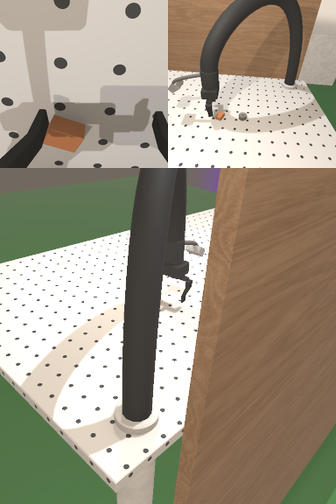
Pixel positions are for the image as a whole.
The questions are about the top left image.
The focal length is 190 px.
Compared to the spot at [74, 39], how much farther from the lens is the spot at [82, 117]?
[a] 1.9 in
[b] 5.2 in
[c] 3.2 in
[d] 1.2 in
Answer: [a] 1.9 in
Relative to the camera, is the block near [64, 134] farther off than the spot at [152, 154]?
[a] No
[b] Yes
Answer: [a] No
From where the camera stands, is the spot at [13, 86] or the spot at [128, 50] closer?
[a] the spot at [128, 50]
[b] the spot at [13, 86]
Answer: [a] the spot at [128, 50]
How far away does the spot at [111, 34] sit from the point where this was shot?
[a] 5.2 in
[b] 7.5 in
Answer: [a] 5.2 in
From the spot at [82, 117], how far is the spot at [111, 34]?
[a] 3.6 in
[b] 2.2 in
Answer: [a] 3.6 in
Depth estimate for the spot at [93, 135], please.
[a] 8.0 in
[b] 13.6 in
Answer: [a] 8.0 in
